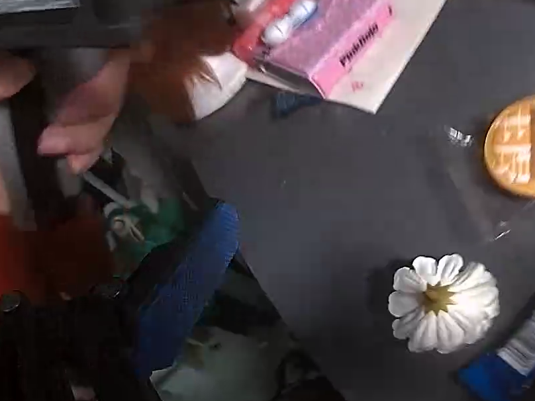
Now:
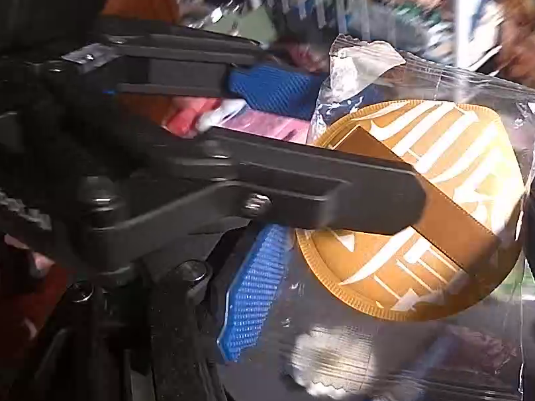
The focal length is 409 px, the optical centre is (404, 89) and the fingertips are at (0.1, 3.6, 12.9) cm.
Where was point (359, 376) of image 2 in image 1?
[478, 325]
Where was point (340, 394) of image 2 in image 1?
[452, 349]
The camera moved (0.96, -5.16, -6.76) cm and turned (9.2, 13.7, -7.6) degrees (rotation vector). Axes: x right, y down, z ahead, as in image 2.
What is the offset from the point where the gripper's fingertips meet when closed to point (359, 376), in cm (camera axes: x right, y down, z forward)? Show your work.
Same point in image 1: (478, 325)
Lens distortion: too large to triangulate
Depth by eye ≈ 22.5 cm
Right of the camera ≈ -3.0 cm
Down from the camera ≈ 19.5 cm
Offset = (right, down, depth) - fingertips = (-3.0, 19.5, 22.5) - (0.1, 3.6, 12.9) = (-3.1, 15.9, 9.6) cm
Between the fingers? no
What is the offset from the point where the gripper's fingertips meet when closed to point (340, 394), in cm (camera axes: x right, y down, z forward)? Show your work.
Same point in image 1: (452, 349)
Lens distortion: too large to triangulate
Depth by eye ≈ 22.3 cm
Right of the camera ≈ -4.5 cm
Down from the camera ≈ 21.3 cm
Offset = (right, down, depth) - fingertips = (-4.5, 21.3, 22.3) - (0.1, 3.6, 12.9) = (-4.6, 17.7, 9.4) cm
Between the fingers? no
